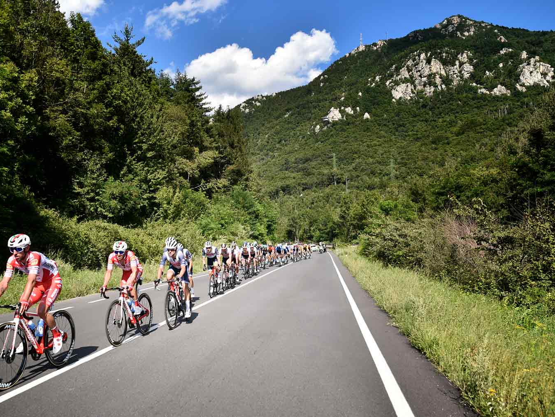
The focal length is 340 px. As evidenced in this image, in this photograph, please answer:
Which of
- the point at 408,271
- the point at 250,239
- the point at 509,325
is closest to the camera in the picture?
the point at 509,325

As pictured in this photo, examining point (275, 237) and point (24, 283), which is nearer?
point (24, 283)

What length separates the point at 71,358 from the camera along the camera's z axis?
5.08 m

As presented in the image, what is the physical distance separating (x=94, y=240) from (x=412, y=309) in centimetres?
1510

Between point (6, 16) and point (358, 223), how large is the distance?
66.9 meters

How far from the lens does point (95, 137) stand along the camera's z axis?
25.4m

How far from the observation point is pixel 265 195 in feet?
219

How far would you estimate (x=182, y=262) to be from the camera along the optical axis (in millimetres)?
7646

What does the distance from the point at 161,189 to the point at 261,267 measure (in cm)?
1061

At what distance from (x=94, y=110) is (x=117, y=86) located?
13.7 feet

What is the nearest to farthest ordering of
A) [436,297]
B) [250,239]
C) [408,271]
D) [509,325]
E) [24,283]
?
1. [509,325]
2. [436,297]
3. [24,283]
4. [408,271]
5. [250,239]

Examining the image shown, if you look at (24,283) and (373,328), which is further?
(24,283)

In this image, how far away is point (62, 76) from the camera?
20.5 meters

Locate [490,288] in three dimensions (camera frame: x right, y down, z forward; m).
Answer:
(6.01, 2.26, 9.56)

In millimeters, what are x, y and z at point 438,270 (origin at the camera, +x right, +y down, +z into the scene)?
(6562, 2508, 13777)

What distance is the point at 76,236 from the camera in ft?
52.7

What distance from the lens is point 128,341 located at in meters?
6.02

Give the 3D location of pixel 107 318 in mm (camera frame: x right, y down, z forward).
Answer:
(-2919, 1878, 5700)

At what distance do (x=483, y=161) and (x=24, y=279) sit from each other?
74.9 meters

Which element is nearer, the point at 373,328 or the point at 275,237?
the point at 373,328

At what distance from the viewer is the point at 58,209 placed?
20.8 meters

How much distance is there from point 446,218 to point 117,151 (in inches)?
955

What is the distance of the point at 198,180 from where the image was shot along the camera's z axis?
146 ft
